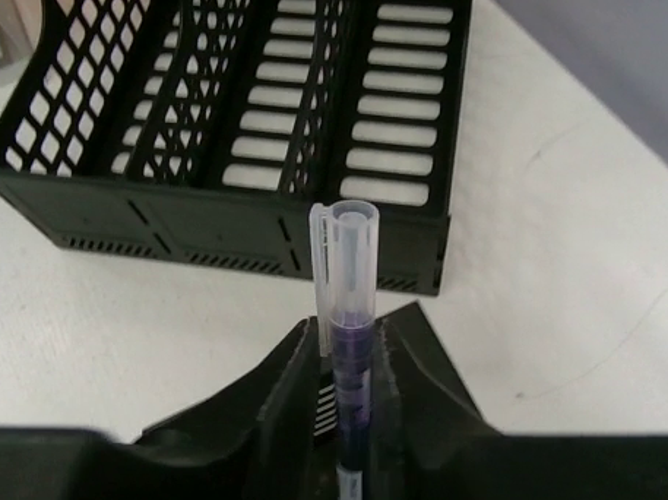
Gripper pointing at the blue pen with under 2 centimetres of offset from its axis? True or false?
false
